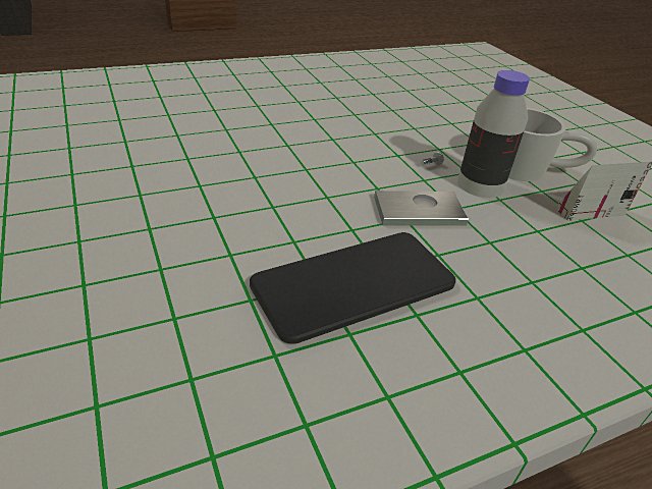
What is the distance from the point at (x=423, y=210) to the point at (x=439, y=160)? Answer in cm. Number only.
11.0
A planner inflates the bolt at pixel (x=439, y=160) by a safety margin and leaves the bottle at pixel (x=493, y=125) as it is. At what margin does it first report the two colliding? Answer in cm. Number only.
2.5
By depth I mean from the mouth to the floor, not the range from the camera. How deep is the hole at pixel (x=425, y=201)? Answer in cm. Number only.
0.3
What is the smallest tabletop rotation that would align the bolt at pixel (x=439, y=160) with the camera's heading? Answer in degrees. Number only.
56
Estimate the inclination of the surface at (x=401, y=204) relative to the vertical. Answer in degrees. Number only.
90
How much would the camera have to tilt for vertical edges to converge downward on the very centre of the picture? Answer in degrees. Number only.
52
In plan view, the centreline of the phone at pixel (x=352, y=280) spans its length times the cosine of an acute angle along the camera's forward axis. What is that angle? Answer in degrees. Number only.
59
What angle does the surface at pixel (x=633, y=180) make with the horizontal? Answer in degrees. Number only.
90
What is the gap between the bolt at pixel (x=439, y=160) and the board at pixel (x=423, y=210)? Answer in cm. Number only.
5.8
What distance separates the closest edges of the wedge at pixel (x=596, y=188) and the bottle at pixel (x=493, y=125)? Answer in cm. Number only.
5.3
